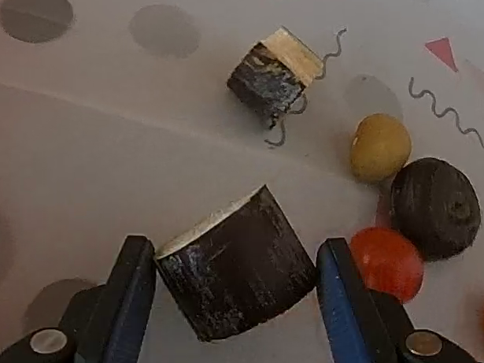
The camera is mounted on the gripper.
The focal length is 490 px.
[request] What's the dark cane chunk at x=234, y=275's width (centimetres)? Just the number.
[reply] 3.2
[request] How much distance separates the camera from the dark cane chunk at x=234, y=275 (centimetres)? Just the number.
[reply] 10.2
[request] Kindly provide the distance between the dark cane chunk at x=234, y=275 and the counter at x=394, y=15. [centimetres] Just the number.
[reply] 20.7
